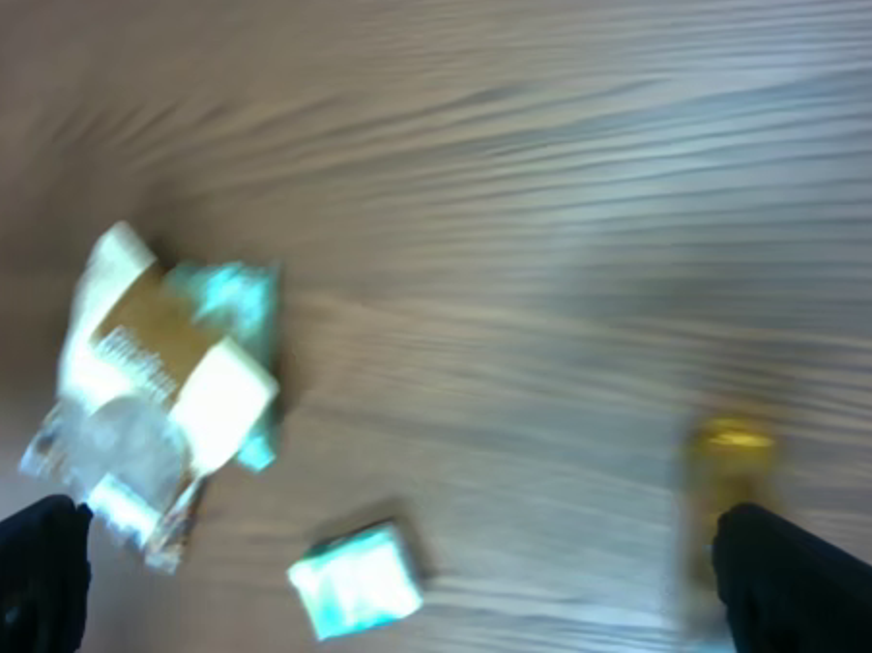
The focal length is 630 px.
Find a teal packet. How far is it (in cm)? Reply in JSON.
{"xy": [352, 576], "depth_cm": 38.2}
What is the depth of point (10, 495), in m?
0.543
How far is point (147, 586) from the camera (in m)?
0.489
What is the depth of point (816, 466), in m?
0.301
